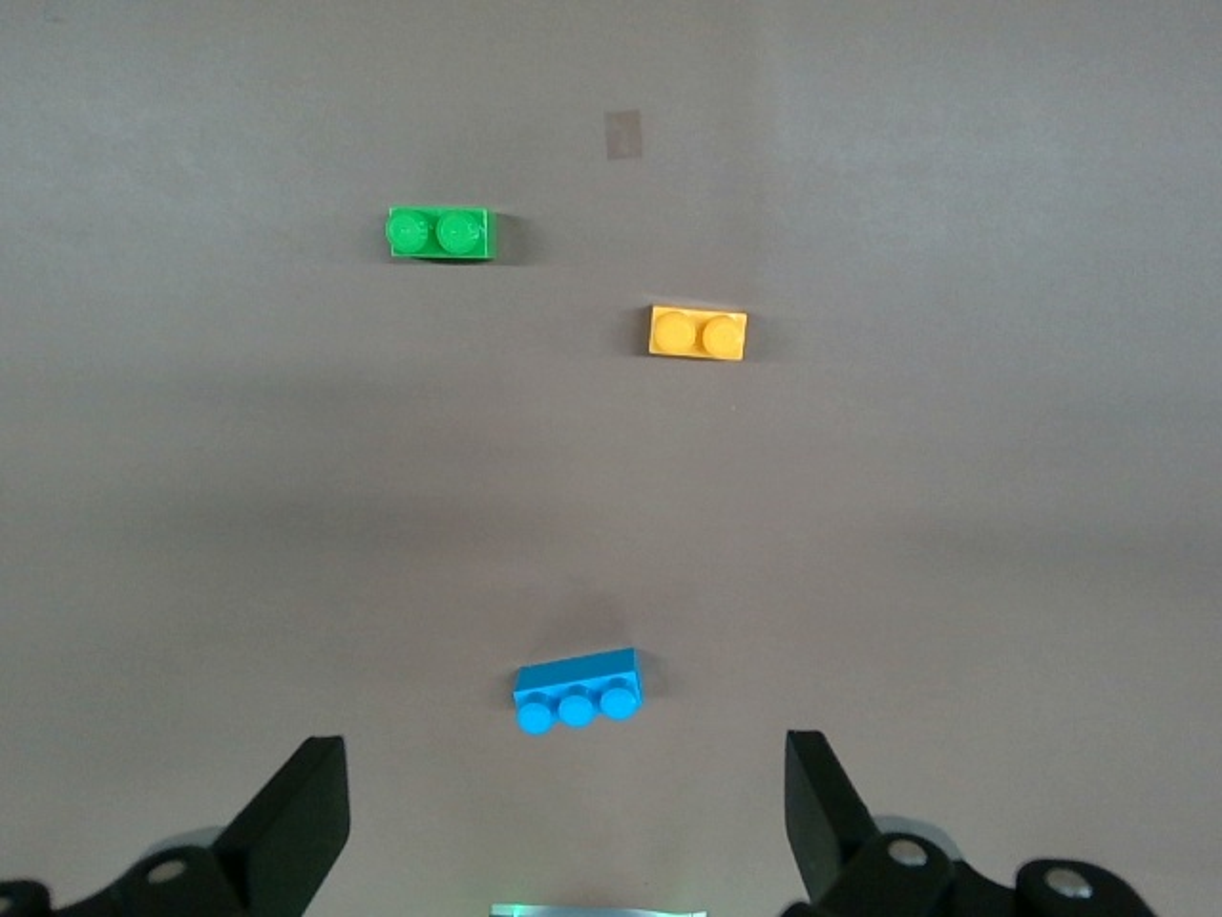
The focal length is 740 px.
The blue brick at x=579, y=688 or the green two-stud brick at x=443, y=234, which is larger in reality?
the blue brick
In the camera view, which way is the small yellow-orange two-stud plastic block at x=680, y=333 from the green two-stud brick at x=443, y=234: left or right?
right
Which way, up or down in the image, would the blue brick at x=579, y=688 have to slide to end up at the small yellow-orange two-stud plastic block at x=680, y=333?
up
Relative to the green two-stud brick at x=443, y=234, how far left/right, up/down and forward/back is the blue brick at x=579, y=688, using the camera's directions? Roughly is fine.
right 81 millimetres, down 313 millimetres and forward 92 millimetres
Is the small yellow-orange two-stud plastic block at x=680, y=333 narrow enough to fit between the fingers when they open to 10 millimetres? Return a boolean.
false
